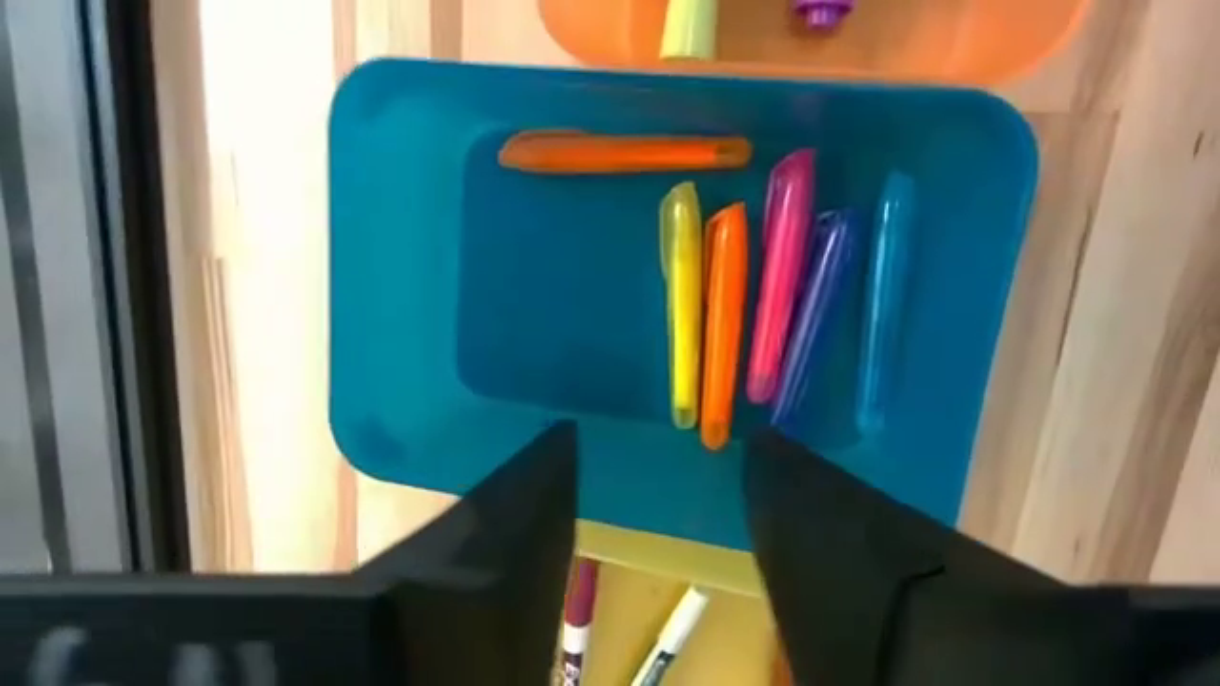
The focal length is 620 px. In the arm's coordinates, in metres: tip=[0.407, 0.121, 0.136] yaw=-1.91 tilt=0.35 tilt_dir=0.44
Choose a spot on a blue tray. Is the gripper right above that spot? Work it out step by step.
Blue tray: pixel (410, 248)
Where the gripper would land: (724, 371)
Offset right in the image ≈ -0.104 m
Offset up in the image ≈ 0.043 m
Image right, in the arm's axes = (cos(yaw), sin(yaw)) = (cos(-1.91), sin(-1.91)) = (-0.333, -0.943)
Image up, in the arm's axes = (-sin(yaw), cos(yaw)) = (0.943, -0.333)
Move = offset right × image right + offset up × image up = -0.104 × (-0.333, -0.943) + 0.043 × (0.943, -0.333) = (0.075, 0.084) m
Target = tip + move = (0.407, 0.121) + (0.075, 0.084) = (0.482, 0.205) m
Distance to move = √(0.075² + 0.084²) = 0.113 m
Lined up (within 0.02 m)? 0.113 ≥ 0.02, so no
